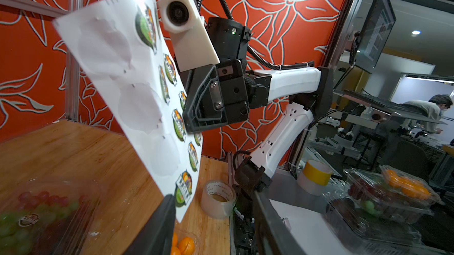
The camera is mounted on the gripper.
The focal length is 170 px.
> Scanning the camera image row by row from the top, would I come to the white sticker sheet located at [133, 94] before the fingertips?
Yes.
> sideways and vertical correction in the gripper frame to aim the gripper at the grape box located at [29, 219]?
In the gripper's own frame, pointing the fingers straight at the grape box located at [29, 219] calls for a shift of 11.6 inches to the left and 7.6 inches down.
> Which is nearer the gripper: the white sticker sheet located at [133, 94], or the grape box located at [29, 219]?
Should be the white sticker sheet.
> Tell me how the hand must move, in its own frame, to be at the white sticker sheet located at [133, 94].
The gripper should go 1.6 inches to the left, 2.1 inches up and 0.7 inches forward.
